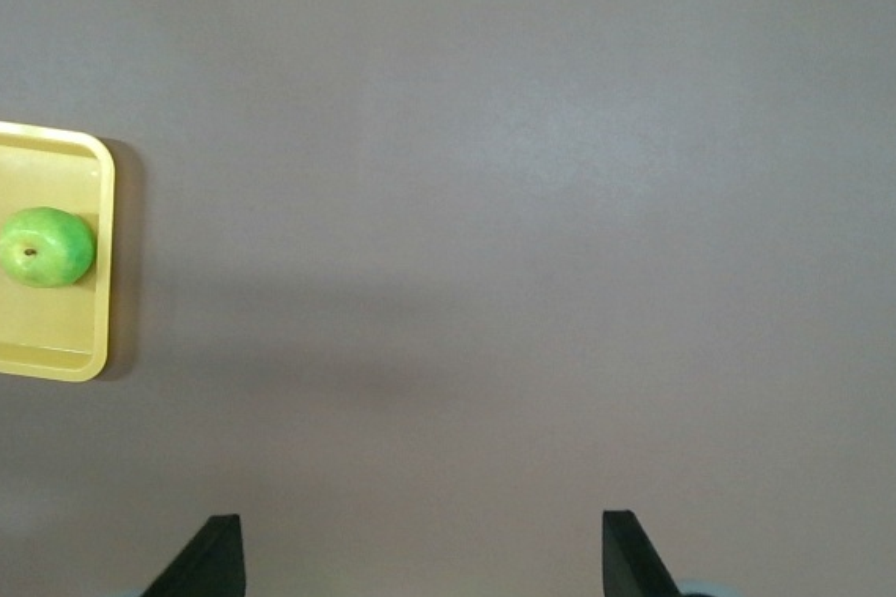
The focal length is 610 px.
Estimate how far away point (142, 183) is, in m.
0.65
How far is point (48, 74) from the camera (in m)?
0.63
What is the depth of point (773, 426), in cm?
68.3
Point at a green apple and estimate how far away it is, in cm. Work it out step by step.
Position in the image: (44, 243)
Opposite edges: (47, 207), (47, 287)
Apparent size = 287 - 207 = 80 px
Real size ~ 8.0 cm
Depth = focal length * real size / apparent size = 610 * 8.0 / 80 = 61.0 cm
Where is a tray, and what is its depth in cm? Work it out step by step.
Position in the image: (16, 330)
Opposite edges: (28, 376), (36, 127)
Apparent size = sqrt((36 - 28)**2 + (376 - 127)**2) = 249 px
Real size ~ 26.2 cm
Depth = focal length * real size / apparent size = 610 * 26.2 / 249 = 64.2 cm
